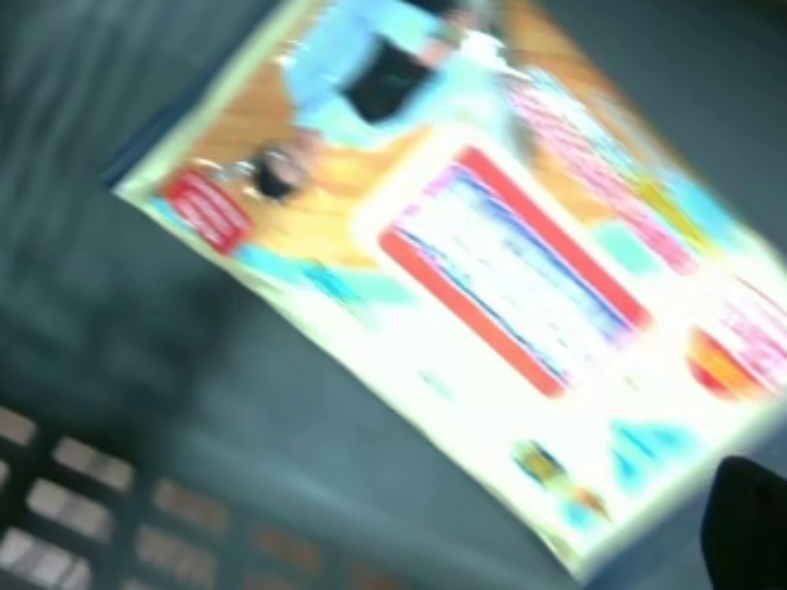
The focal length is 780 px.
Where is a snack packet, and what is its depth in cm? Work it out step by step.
Position in the image: (410, 170)
Edge pixels: (376, 394), (630, 114)
Span in the image = sqrt((630 - 376)**2 + (394 - 114)**2) = 378 px
Physical span ~ 12.3 cm
Distance from the camera = focal length * physical span / span in the image = 780 * 12.3 / 378 = 25.4 cm
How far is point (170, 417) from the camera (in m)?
0.278
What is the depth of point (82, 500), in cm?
24.3
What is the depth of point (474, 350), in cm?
25.9
